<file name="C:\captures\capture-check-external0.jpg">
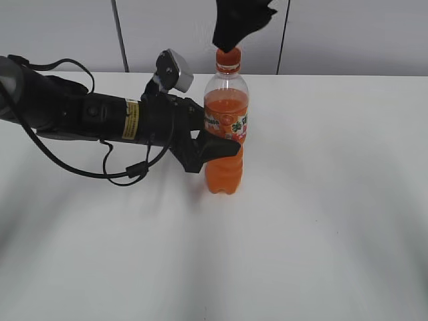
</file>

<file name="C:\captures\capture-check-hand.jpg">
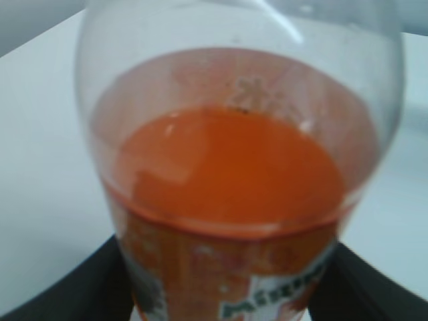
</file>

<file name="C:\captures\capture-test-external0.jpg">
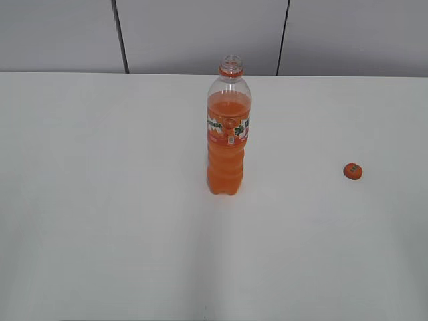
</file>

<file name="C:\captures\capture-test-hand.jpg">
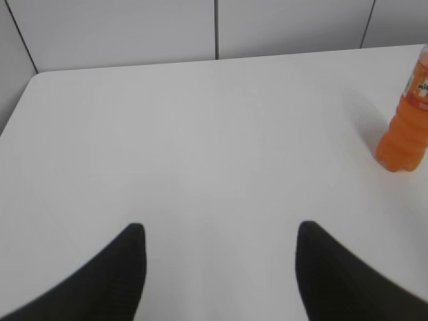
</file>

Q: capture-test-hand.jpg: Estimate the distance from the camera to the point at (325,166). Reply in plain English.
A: From where the picture was taken, the point at (325,166) is about 19.2 inches away.
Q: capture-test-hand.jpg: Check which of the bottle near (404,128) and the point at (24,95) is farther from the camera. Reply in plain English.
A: Ranking the bottle near (404,128) and the point at (24,95) by depth, the farther comes out as the point at (24,95).
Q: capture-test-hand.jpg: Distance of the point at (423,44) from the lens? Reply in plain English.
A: The depth at the point at (423,44) is 30.1 inches.
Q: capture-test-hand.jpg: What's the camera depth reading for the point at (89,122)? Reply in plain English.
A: The point at (89,122) sits 22.9 inches from the camera.
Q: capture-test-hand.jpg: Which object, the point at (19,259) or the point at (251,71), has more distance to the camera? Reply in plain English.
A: Comparing the point at (19,259) with the point at (251,71), the object at greater depth is the point at (251,71).
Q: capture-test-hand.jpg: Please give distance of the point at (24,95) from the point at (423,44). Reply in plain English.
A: From the point at (24,95) to the point at (423,44) it is 34.3 inches.
